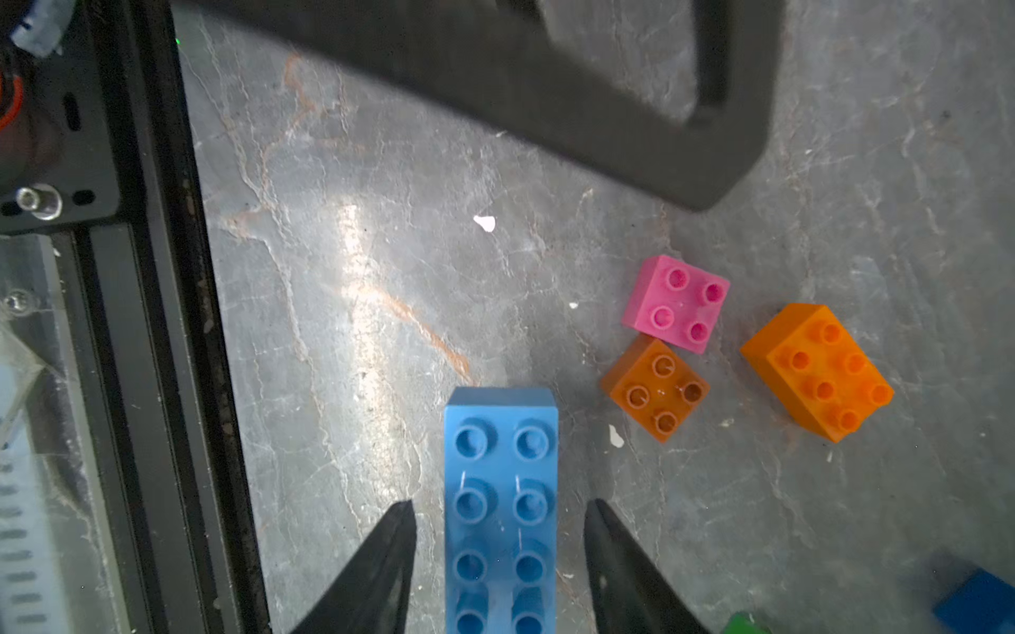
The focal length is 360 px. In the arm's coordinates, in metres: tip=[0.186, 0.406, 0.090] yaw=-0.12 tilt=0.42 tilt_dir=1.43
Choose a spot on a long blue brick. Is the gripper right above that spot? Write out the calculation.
Long blue brick: at (499, 473)
Where the gripper would land: (500, 518)
Offset right in the picture ≈ 0.000 m
Offset up in the picture ≈ 0.013 m
Picture right, in the arm's axes = (cos(yaw), sin(yaw)) = (cos(-0.12), sin(-0.12)) = (0.993, -0.120)
Picture up, in the arm's axes = (-sin(yaw), cos(yaw)) = (0.120, 0.993)
Move = offset right × picture right + offset up × picture up = 0.000 × (0.993, -0.120) + 0.013 × (0.120, 0.993) = (0.002, 0.013) m
Goal = tip + move = (0.186, 0.406) + (0.002, 0.013) = (0.188, 0.419) m
Distance to move = √(0.002² + 0.013²) = 0.013 m
Lined up (within 0.02 m)? 0.013 < 0.02, so yes
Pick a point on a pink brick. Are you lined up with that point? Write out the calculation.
Pink brick: at (677, 304)
Where the gripper would land: (500, 518)
Offset right in the picture ≈ 0.075 m
Offset up in the picture ≈ 0.053 m
Picture right, in the arm's axes = (cos(yaw), sin(yaw)) = (cos(-0.12), sin(-0.12)) = (0.993, -0.120)
Picture up, in the arm's axes = (-sin(yaw), cos(yaw)) = (0.120, 0.993)
Move = offset right × picture right + offset up × picture up = 0.075 × (0.993, -0.120) + 0.053 × (0.120, 0.993) = (0.081, 0.044) m
Goal = tip + move = (0.186, 0.406) + (0.081, 0.044) = (0.267, 0.450) m
Distance to move = √(0.081² + 0.044²) = 0.092 m
Lined up (within 0.02 m)? 0.092 ≥ 0.02, so no
